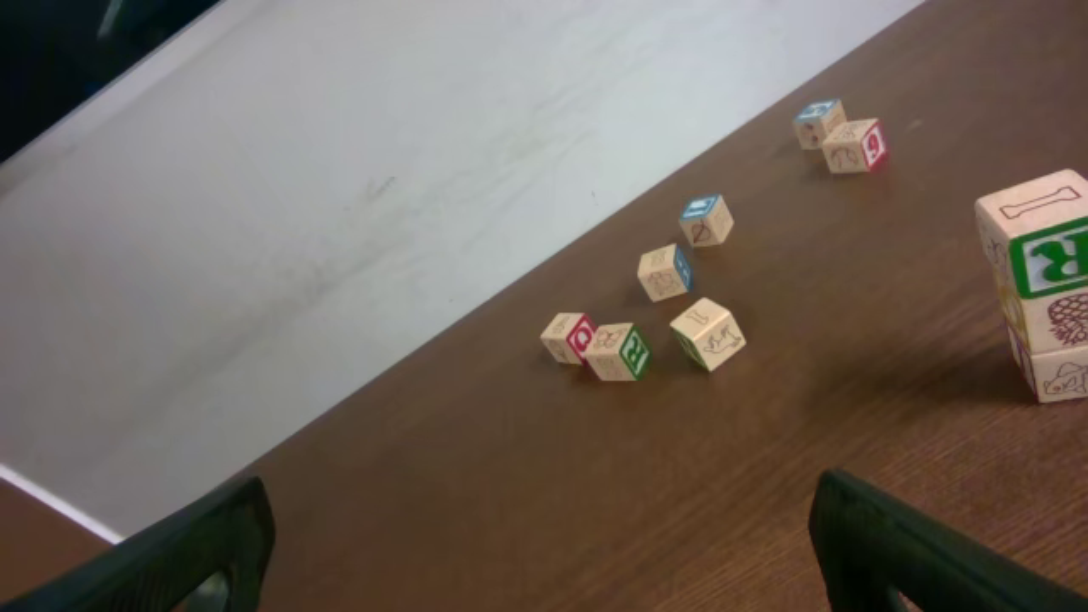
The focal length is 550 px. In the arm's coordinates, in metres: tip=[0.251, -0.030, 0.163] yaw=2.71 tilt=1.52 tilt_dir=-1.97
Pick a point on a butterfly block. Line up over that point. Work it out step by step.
Butterfly block: pixel (704, 325)
Going straight down, the gripper lands: below the image
Gap right in the image ≈ 0.031 m
Gap up in the image ≈ 0.227 m
Image right, in the arm's axes = (cos(yaw), sin(yaw)) = (cos(2.71), sin(2.71)) = (-0.908, 0.418)
Image up, in the arm's axes = (-sin(yaw), cos(yaw)) = (-0.418, -0.908)
Move = gap right × image right + gap up × image up = 0.031 × (-0.908, 0.418) + 0.227 × (-0.418, -0.908) = (-0.123, -0.193) m
Target = tip + move = (0.251, -0.030) + (-0.123, -0.193) = (0.128, -0.223) m
Distance to move = √((-0.123)² + (-0.193)²) = 0.229 m
Already lined up (within 0.02 m)? 0.229 ≥ 0.02, so no
